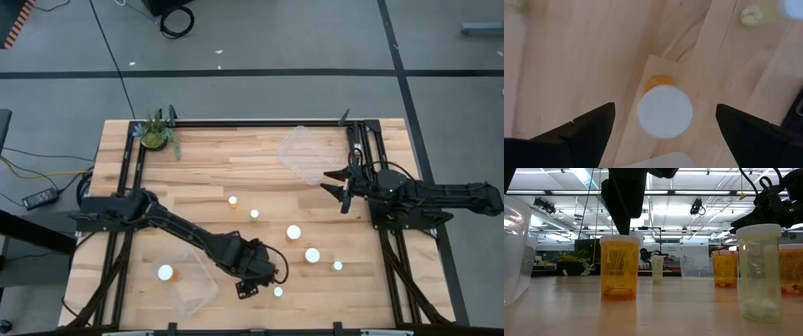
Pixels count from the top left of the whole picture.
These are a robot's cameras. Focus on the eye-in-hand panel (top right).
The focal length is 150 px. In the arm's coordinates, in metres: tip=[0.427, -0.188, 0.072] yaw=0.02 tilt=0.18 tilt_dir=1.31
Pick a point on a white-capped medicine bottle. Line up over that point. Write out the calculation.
White-capped medicine bottle: at (665, 111)
Going straight down, the gripper lands at: (666, 106)
Gap right in the image ≈ -0.001 m
Gap up in the image ≈ -0.004 m
Image right, in the arm's axes = (cos(yaw), sin(yaw)) = (cos(0.02), sin(0.02)) = (1.000, 0.020)
Image up, in the arm's axes = (-sin(yaw), cos(yaw)) = (-0.020, 1.000)
Move = gap right × image right + gap up × image up = -0.001 × (1.000, 0.020) + (-0.004) × (-0.020, 1.000) = (-0.001, -0.004) m
Goal = tip + move = (0.427, -0.188) + (-0.001, -0.004) = (0.426, -0.192) m
Length of the move = √((-0.001)² + (-0.004)²) = 0.004 m
Already lined up (within 0.02 m)? 0.004 < 0.02, so yes
